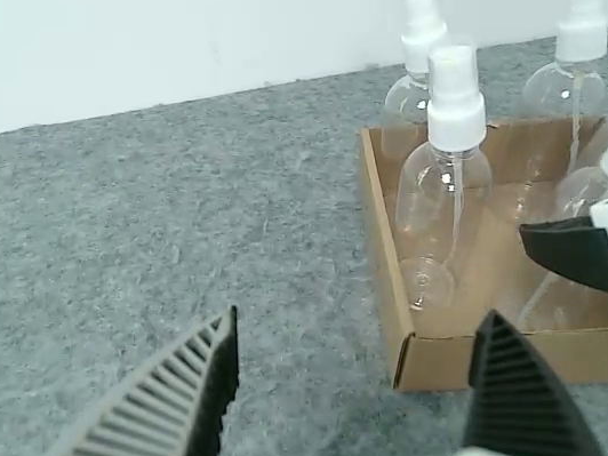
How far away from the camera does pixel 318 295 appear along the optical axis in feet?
1.135

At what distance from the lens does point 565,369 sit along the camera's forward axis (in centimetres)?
26.2

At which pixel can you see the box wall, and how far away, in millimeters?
(388, 269), 275 millimeters

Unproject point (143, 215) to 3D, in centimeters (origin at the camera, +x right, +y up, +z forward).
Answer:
(-13.0, 1.0, 41.7)

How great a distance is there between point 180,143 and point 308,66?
0.587 feet

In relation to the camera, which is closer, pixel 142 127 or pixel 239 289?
pixel 239 289

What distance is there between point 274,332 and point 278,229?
3.70 inches

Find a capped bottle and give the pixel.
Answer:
(445,188)

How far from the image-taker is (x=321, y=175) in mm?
436

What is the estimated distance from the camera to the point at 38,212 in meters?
0.430

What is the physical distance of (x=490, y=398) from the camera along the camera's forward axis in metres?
0.107

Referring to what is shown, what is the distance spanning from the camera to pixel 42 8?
48.4cm

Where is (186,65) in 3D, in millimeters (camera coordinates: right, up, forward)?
(-124, 171, 547)

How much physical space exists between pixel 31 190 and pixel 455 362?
383mm

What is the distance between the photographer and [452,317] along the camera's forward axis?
12.74 inches

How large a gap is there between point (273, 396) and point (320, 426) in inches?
1.29

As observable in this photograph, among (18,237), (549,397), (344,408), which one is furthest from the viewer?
(18,237)

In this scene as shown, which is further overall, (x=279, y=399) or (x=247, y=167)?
(x=247, y=167)

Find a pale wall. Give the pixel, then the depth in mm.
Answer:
(160, 28), 517 mm

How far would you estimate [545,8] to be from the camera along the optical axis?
22.71 inches
